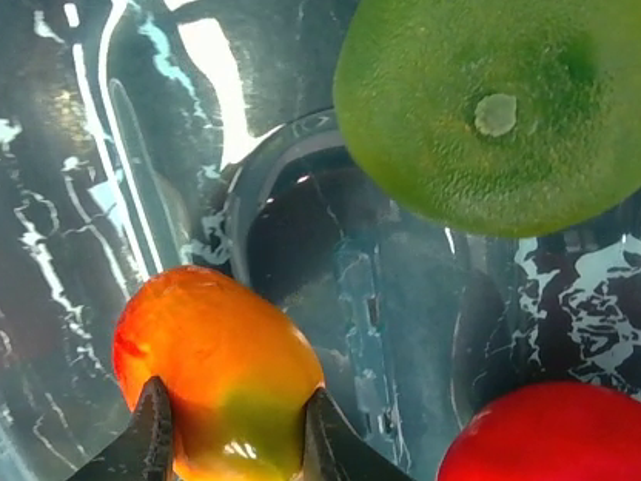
Would the orange-red fruit at 216,366 be left of centre in a horizontally flipped copy of this image?
no

Is the green fruit at 520,80 the wrong answer to 'which is more to the left in this image, the green fruit at 520,80 or the orange-red fruit at 216,366?'
yes

If they were matching objects, which would take up fewer pixels in this wrist-camera shot, the red fruit at 573,458 or the green fruit at 520,80?
the red fruit

After mirroring the image left-to-right, which would appear higher, the green fruit at 520,80 or the red fruit at 573,458?
the green fruit

Towing the green fruit at 520,80 and the red fruit at 573,458 away from the lens together, is the red fruit at 573,458 the trailing one?
no

